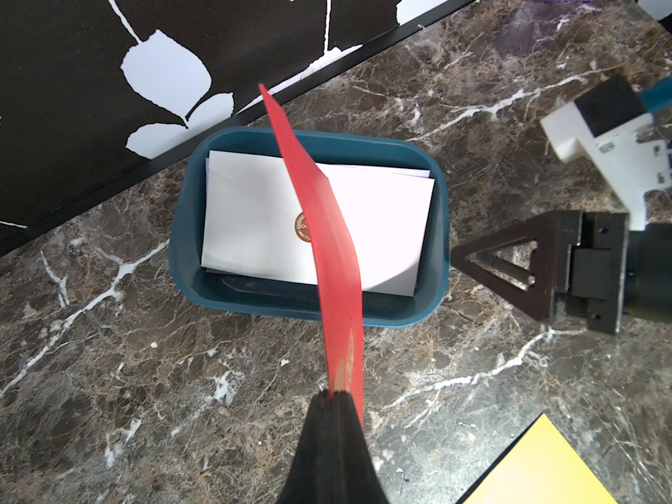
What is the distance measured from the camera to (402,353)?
0.963 feet

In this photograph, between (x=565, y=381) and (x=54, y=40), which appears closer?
(x=54, y=40)

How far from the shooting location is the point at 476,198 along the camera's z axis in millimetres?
335

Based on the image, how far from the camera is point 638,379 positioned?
29.4 cm

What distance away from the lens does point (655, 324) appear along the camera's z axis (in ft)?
1.01

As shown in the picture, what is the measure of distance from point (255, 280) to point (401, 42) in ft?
1.17

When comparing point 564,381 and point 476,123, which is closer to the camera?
point 564,381

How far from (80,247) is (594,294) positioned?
460 mm

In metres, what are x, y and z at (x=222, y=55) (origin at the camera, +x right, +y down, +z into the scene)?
(-0.126, -0.204, 0.303)

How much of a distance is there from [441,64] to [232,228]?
1.113 ft

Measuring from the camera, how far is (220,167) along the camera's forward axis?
26.1 centimetres

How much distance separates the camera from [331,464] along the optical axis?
66 mm

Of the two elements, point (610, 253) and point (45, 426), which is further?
point (45, 426)

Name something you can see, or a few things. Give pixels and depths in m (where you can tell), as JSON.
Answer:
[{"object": "teal storage box", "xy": [190, 243], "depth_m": 0.259}, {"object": "white envelope", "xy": [252, 226], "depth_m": 0.267}, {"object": "red envelope", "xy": [335, 261]}]

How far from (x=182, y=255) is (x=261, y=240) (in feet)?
0.23

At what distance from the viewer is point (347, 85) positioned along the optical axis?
366 mm

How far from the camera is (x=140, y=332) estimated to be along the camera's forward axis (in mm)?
290

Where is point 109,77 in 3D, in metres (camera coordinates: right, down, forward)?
(-0.217, -0.156, 0.258)
